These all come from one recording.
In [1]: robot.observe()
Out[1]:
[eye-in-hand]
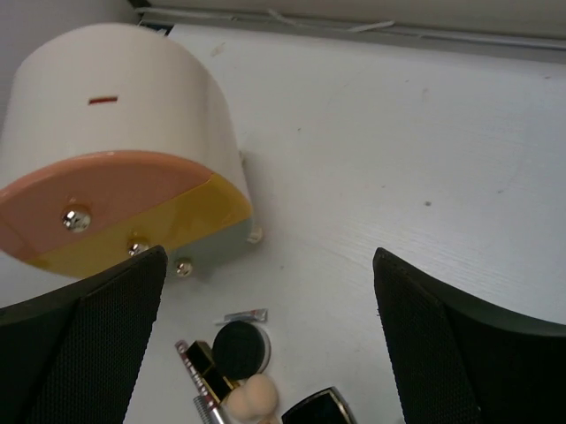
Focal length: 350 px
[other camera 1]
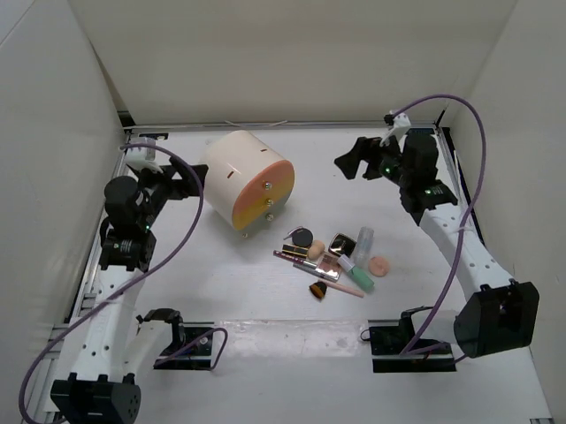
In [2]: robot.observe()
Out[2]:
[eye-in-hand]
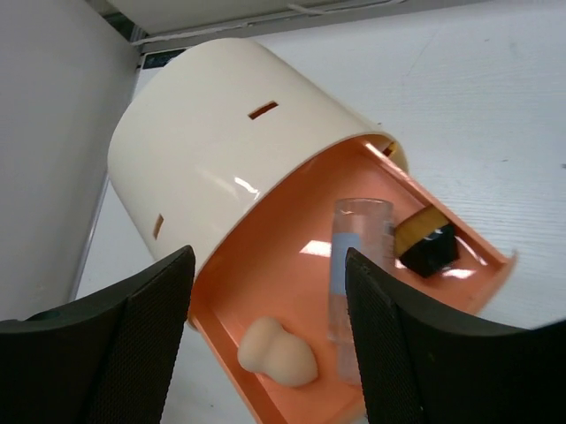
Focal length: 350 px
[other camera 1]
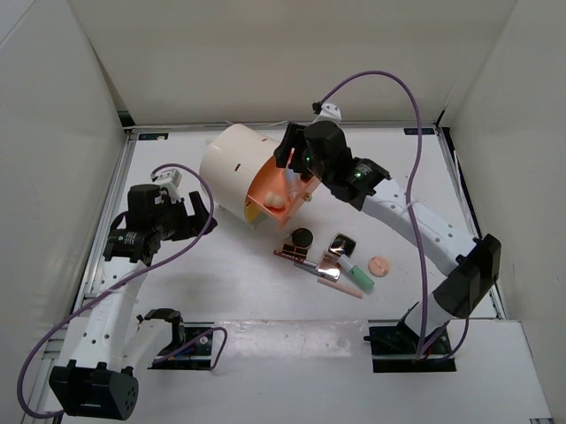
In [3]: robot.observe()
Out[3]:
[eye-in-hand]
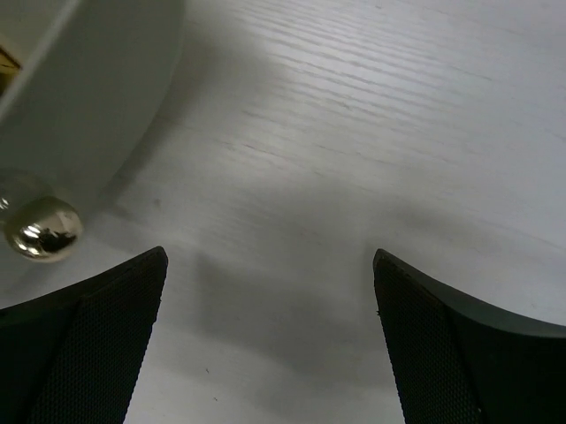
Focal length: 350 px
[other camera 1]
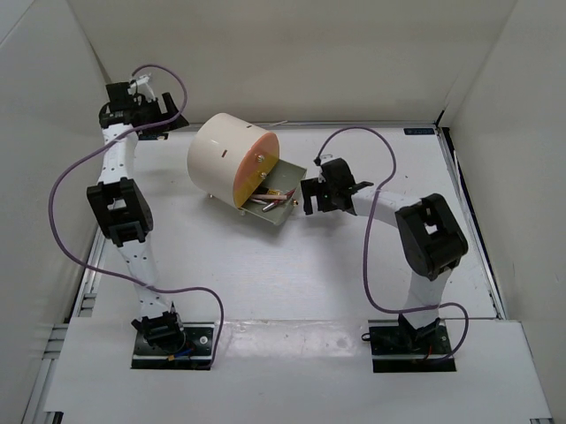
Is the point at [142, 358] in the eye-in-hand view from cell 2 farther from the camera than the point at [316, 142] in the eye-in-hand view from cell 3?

No.

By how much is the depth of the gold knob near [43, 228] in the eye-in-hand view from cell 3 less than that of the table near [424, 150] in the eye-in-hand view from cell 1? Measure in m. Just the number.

0.30

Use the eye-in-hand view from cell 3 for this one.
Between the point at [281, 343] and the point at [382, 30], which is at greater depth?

point at [281, 343]

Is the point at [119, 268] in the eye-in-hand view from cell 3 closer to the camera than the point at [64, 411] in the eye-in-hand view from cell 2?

No.

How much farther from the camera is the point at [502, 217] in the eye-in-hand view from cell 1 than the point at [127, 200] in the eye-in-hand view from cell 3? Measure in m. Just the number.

0.19

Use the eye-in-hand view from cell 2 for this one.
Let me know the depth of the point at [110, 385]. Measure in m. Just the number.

0.08

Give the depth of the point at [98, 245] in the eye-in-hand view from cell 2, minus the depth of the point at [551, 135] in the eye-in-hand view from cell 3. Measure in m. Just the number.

0.50

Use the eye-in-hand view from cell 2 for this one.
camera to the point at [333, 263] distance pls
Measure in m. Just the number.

0.23

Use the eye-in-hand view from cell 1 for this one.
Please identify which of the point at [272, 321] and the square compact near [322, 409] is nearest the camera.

square compact near [322, 409]

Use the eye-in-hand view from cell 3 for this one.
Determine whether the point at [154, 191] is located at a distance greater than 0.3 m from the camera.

No.

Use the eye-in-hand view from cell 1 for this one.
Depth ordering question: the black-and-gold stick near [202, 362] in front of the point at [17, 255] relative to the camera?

No.

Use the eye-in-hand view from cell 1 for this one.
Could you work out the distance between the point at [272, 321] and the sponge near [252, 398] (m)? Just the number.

0.09

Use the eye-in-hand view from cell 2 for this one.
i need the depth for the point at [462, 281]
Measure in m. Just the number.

0.22

